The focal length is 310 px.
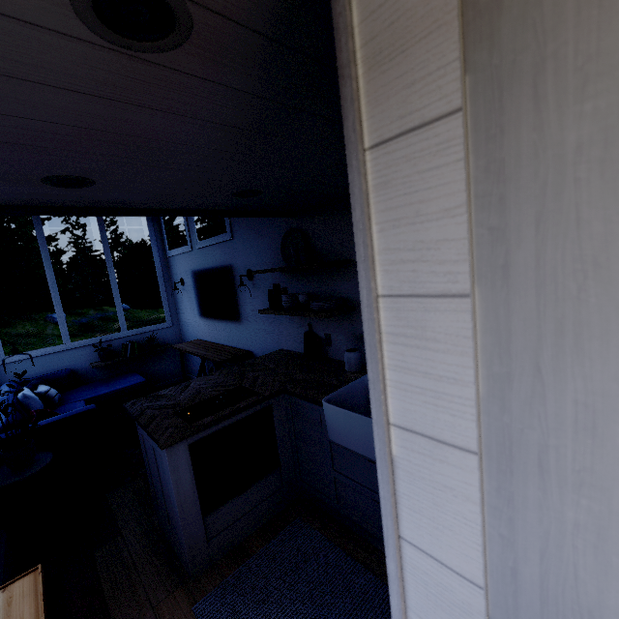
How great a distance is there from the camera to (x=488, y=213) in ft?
1.20

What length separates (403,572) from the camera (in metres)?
0.57

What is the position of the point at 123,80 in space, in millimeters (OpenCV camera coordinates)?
(-490, -602, 814)

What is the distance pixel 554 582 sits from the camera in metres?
0.39

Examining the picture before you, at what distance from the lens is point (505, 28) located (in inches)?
12.7

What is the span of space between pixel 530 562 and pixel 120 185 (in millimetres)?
2060

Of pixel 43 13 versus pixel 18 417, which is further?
pixel 18 417

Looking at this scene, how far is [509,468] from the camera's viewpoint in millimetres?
405

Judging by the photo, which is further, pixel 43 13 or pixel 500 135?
pixel 43 13

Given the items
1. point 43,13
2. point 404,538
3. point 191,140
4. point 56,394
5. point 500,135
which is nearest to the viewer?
point 500,135

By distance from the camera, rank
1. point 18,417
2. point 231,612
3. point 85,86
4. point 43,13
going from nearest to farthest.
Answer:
1. point 43,13
2. point 85,86
3. point 231,612
4. point 18,417

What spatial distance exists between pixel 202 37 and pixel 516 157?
74cm

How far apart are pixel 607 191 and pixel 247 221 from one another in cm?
384

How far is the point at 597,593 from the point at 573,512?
97 millimetres

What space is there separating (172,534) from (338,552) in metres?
1.24

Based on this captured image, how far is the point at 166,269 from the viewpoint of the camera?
607 cm

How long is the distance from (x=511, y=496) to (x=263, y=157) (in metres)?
1.55

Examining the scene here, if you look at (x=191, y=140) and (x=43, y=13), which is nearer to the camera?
(x=43, y=13)

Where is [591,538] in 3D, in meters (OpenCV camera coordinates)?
(0.32, 0.26, 0.35)

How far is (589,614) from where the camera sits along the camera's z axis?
370 millimetres

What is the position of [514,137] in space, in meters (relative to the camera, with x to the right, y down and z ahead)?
(0.22, -0.19, 0.34)

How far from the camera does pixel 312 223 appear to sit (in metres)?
3.04

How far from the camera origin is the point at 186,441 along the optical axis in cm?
208
